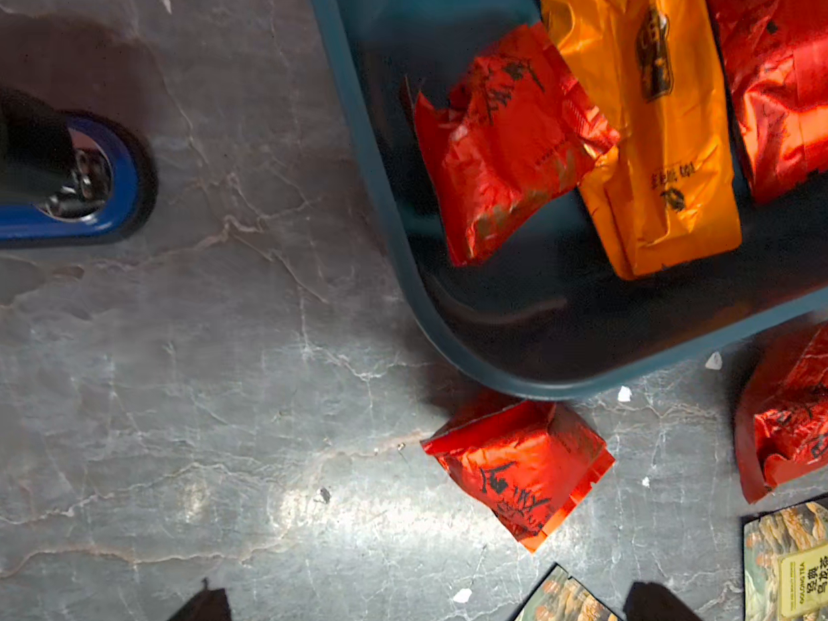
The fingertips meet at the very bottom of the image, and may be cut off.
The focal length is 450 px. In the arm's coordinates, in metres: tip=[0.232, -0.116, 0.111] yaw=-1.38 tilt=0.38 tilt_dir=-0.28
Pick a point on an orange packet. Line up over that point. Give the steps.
Orange packet: pixel (624, 7)
Spot straight below the gripper: (387, 446)
Offset right in the image ≈ 0.084 m
Offset up in the image ≈ 0.156 m
Image right, in the arm's axes = (cos(yaw), sin(yaw)) = (cos(-1.38), sin(-1.38)) = (0.190, -0.982)
Image up, in the arm's axes = (-sin(yaw), cos(yaw)) = (0.982, 0.190)
Move = offset right * image right + offset up * image up = 0.084 * (0.190, -0.982) + 0.156 * (0.982, 0.190) = (0.169, -0.053) m
New position = tip + move = (0.232, -0.116) + (0.169, -0.053) = (0.401, -0.169) m
Distance to move = sqrt(0.169^2 + (-0.053)^2) = 0.177 m
Lined up to begin with (within 0.02 m)? 0.177 >= 0.02, so no
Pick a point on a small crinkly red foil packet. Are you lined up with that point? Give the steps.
Small crinkly red foil packet: pixel (825, 380)
Spot straight below the gripper: (387, 446)
Offset right in the image ≈ 0.178 m
Offset up in the image ≈ 0.028 m
Image right, in the arm's axes = (cos(yaw), sin(yaw)) = (cos(-1.38), sin(-1.38)) = (0.190, -0.982)
Image up, in the arm's axes = (-sin(yaw), cos(yaw)) = (0.982, 0.190)
Move = offset right * image right + offset up * image up = 0.178 * (0.190, -0.982) + 0.028 * (0.982, 0.190) = (0.061, -0.169) m
New position = tip + move = (0.232, -0.116) + (0.061, -0.169) = (0.293, -0.285) m
Distance to move = sqrt(0.061^2 + (-0.169)^2) = 0.180 m
Lined up (within 0.02 m)? 0.180 >= 0.02, so no
